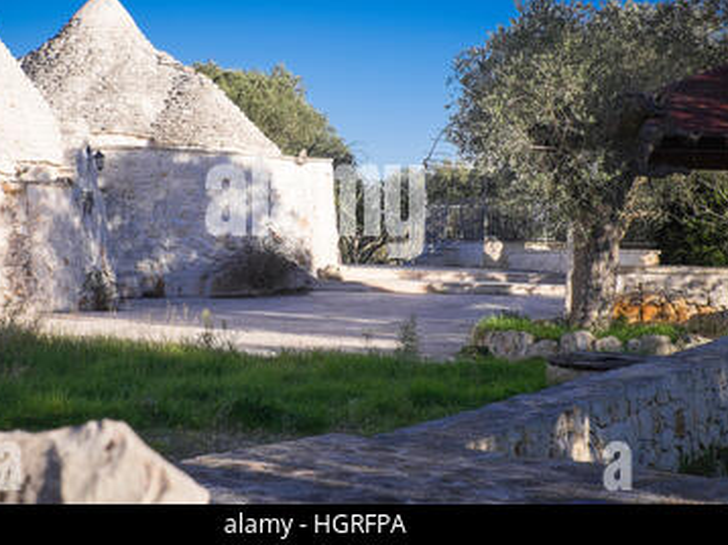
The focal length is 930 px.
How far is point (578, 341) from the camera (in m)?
10.164
